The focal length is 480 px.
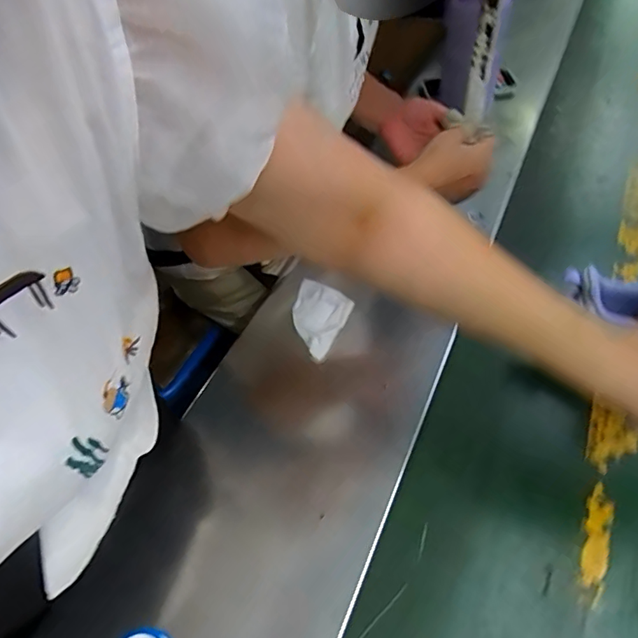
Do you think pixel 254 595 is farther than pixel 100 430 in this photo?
Yes

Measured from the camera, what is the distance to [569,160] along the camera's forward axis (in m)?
0.771

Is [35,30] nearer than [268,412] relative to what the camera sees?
Yes

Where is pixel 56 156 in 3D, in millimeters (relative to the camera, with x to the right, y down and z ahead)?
(-96, -59, 176)

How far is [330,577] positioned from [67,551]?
0.386 metres

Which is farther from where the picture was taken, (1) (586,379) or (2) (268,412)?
(2) (268,412)

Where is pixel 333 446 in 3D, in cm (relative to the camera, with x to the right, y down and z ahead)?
(2.1, 17.9, 67.7)

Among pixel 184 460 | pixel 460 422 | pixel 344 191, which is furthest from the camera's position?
pixel 460 422

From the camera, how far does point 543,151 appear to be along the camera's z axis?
0.840 metres

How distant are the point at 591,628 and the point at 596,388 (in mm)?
216

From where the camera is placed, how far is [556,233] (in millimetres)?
879

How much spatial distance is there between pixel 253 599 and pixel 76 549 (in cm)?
36.1

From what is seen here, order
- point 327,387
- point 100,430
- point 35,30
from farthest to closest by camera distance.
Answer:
point 327,387
point 100,430
point 35,30

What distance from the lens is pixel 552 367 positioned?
0.347m

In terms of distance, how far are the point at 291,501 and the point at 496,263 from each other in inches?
18.88

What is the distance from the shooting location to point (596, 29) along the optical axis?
1140 mm

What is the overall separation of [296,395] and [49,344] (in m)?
0.515

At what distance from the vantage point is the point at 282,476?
26.94 inches

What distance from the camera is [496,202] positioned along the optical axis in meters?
0.776

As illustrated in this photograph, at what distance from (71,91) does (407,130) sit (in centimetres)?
54.5

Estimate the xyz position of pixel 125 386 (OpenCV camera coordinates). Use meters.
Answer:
(-0.101, 0.035, 0.253)

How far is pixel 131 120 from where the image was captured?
0.188m

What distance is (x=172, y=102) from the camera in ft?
0.615
